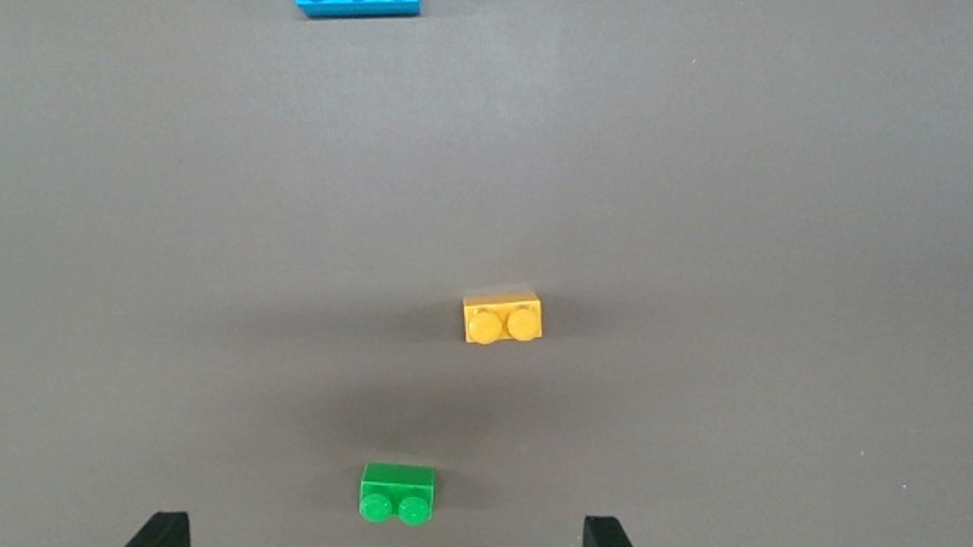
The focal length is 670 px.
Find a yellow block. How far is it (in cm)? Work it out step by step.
Position in the image: (502, 319)
Edges: (463, 322), (542, 315)
Span in the image = sqrt((542 - 463)^2 + (322 - 315)^2) = 79 px
Actual span: about 6.3 cm
Depth = focal length * actual span / span in the image = 670 * 6.3 / 79 = 53.4 cm
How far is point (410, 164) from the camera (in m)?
0.562
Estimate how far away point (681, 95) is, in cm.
55.0
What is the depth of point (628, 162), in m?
0.560
